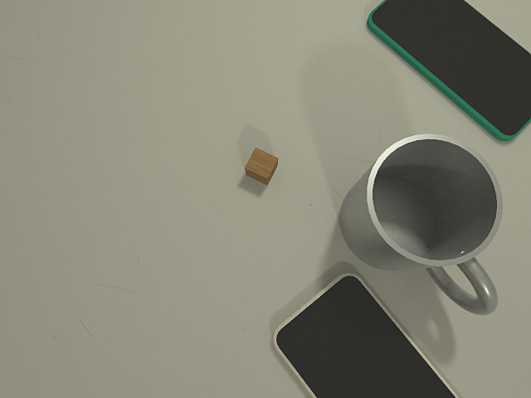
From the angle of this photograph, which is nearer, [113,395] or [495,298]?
[495,298]

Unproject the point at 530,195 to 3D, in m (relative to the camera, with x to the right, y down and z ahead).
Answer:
(0.194, -0.003, 0.288)

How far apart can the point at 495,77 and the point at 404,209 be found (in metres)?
0.13

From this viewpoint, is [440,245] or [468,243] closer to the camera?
[468,243]

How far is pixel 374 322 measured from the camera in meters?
0.26

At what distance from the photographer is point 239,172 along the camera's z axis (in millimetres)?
292

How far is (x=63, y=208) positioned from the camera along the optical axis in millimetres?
286

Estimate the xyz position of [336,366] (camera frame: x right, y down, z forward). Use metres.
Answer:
(0.046, 0.109, 0.256)

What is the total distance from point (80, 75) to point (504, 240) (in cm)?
34.0

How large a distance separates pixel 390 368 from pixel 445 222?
0.338 feet

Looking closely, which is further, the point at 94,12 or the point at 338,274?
the point at 94,12

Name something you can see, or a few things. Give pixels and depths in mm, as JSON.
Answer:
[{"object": "mug", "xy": [427, 215], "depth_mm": 281}]

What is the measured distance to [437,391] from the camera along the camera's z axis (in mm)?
253

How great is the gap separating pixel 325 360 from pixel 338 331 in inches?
0.79

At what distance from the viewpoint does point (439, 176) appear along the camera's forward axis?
0.25m

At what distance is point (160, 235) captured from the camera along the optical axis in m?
0.28

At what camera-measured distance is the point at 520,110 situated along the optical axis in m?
0.29

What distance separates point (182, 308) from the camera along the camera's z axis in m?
0.27
